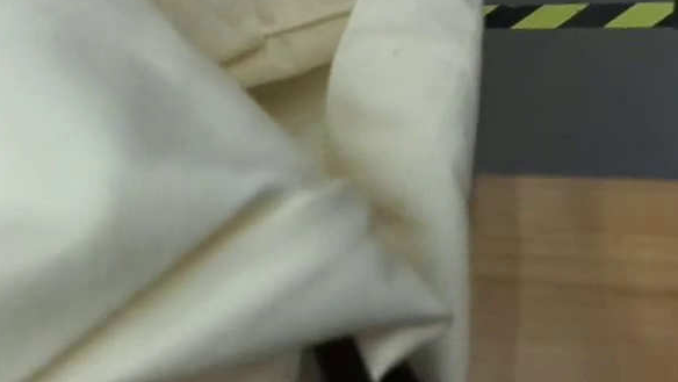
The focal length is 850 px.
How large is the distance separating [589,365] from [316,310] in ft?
0.328

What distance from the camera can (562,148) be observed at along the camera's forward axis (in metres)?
1.361

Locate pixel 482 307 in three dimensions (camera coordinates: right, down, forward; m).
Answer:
(0.037, 0.031, 0.230)

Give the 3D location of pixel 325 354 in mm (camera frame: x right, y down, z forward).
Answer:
(-2, 29, 150)

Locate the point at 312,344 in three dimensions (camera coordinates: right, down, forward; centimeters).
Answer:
(-0.5, 2.7, 15.1)

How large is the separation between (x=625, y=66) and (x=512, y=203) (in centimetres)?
124.8

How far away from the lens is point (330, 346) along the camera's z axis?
0.496ft

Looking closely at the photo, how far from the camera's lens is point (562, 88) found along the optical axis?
4.624ft

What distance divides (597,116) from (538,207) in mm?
1191

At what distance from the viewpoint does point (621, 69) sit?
1413 mm

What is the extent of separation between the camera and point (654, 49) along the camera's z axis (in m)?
1.421

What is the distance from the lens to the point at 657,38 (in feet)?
4.691

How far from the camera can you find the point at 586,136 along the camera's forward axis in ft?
4.482

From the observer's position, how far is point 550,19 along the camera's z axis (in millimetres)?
1473

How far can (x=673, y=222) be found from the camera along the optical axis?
0.763 feet
